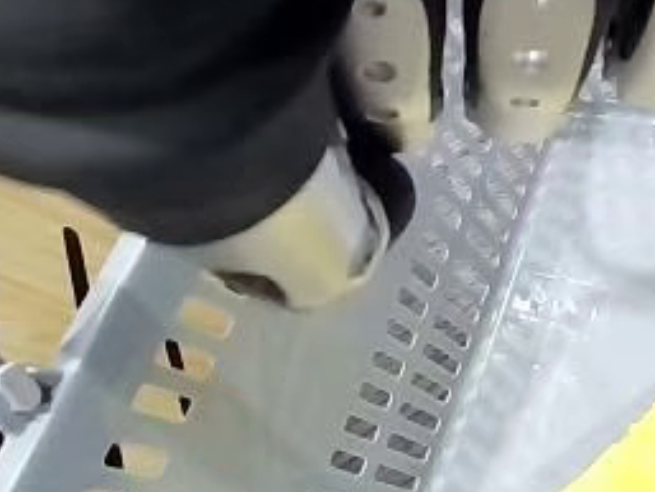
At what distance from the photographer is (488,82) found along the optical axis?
96mm

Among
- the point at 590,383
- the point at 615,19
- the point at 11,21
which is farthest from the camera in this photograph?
the point at 590,383

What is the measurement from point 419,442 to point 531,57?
0.878 feet

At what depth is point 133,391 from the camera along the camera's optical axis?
0.691 feet

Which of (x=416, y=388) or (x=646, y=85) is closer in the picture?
(x=646, y=85)

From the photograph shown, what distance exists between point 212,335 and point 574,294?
0.183m

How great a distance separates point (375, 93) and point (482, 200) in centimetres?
25.8

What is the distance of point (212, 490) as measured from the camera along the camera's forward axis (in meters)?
0.241

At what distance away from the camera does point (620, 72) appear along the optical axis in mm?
94

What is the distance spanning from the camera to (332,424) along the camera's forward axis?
0.290 metres

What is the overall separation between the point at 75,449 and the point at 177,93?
0.507 ft

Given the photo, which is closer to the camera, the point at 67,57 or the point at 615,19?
the point at 67,57

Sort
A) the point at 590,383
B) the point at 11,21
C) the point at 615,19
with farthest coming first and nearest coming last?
the point at 590,383
the point at 615,19
the point at 11,21

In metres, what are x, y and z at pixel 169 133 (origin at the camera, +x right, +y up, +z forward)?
(-0.014, 0.010, 0.068)

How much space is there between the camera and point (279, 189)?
8.3 cm

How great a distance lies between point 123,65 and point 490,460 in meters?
0.305

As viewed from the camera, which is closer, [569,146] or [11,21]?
[11,21]

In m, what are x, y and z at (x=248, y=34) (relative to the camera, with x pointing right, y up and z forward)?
(-0.007, 0.018, 0.063)

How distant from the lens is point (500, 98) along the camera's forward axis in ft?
0.323

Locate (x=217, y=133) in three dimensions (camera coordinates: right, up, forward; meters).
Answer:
(-0.010, 0.010, 0.069)

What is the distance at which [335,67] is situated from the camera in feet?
0.316

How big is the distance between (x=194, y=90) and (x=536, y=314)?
0.306 m

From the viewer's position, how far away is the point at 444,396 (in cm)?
34.4
